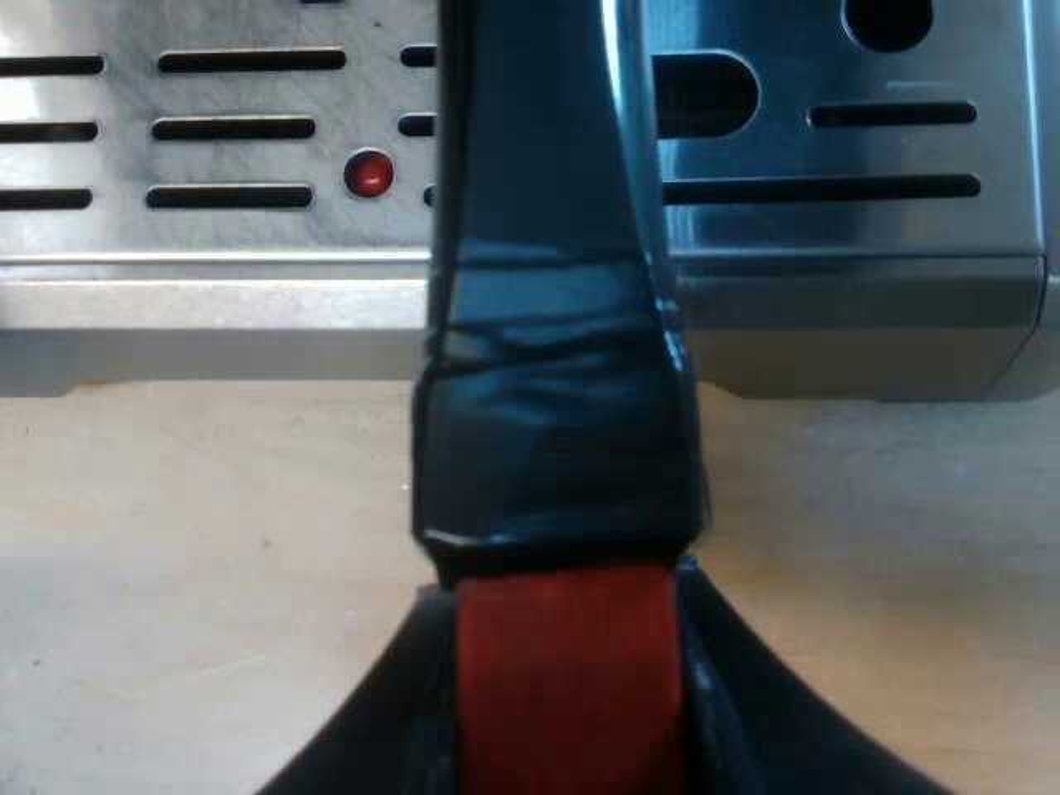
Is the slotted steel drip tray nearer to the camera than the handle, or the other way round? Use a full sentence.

When the handle and the slotted steel drip tray are compared by distance to the camera, the closer is the handle.

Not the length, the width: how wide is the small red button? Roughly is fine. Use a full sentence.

The small red button is approximately 10 mm in width.

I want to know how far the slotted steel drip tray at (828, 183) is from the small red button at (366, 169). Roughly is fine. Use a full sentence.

The actual distance between the slotted steel drip tray and the small red button is close to 98 mm.

